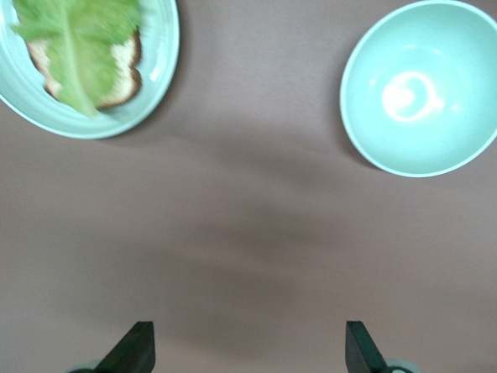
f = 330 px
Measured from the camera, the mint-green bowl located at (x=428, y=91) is 29.6cm away.
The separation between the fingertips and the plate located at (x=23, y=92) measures 32.6cm.
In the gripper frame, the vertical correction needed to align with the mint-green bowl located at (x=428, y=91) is 15.4cm up.
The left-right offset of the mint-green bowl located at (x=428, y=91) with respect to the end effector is 15.4cm to the right.
